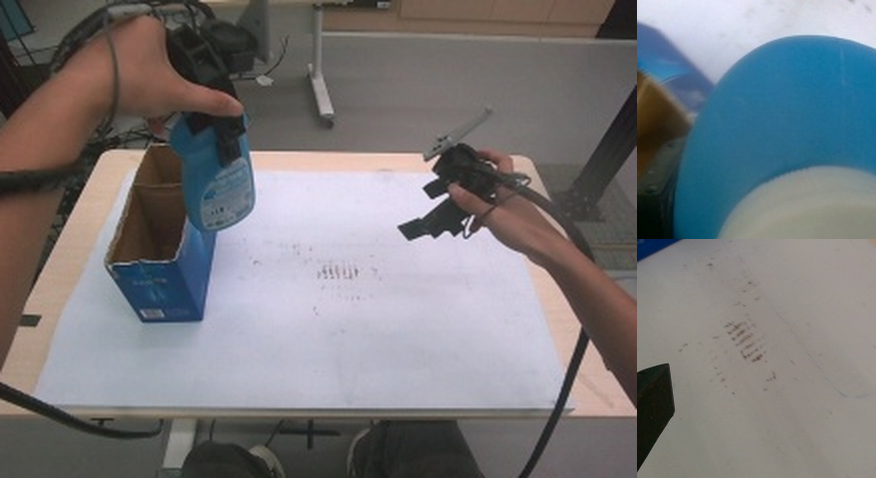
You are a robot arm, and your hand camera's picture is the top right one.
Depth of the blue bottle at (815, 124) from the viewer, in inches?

3.3 inches

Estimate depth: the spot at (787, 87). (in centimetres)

8.8 centimetres

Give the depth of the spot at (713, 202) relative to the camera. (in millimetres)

83 millimetres

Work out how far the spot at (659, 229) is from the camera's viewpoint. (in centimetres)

8.7 centimetres

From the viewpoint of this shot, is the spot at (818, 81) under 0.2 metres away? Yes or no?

yes

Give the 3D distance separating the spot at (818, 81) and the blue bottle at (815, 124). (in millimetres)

13 millimetres

